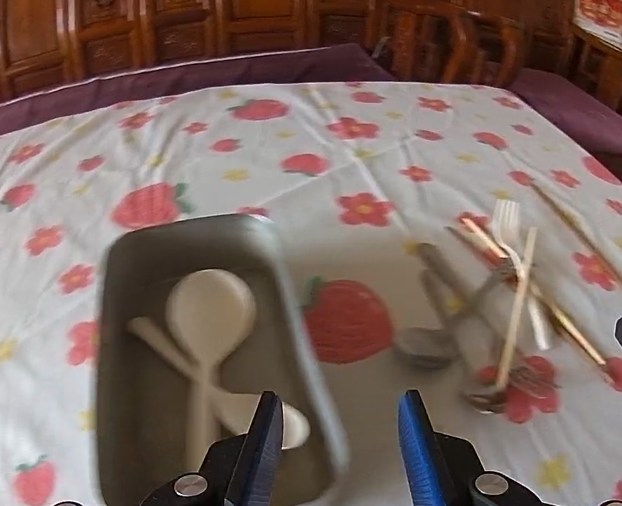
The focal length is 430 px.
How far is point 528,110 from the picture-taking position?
2.219 ft

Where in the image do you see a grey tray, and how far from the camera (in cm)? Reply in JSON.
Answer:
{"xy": [108, 380], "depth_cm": 22.2}

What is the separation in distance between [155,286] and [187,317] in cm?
5.2

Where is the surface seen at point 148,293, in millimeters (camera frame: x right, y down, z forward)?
(-123, 28, 310)

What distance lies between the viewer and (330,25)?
1.185 metres

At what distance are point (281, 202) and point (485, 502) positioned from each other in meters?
0.366

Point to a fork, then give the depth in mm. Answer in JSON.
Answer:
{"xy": [508, 230], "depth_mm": 394}

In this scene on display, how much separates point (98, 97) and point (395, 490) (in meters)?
1.071

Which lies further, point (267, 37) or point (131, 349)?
point (267, 37)

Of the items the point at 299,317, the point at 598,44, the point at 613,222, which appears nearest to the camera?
the point at 299,317

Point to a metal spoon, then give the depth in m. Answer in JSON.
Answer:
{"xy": [424, 345], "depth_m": 0.289}

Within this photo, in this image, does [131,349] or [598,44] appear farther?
[598,44]

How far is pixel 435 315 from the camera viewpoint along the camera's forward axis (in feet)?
1.030

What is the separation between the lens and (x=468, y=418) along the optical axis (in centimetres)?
24.9

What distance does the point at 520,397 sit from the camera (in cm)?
26.0

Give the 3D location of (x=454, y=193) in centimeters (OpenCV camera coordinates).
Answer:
(15.3, -6.6, 44.2)

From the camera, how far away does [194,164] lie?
46.5 cm

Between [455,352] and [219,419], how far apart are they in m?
0.168

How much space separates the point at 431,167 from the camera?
1.575 feet

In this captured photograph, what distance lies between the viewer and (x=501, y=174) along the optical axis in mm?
483
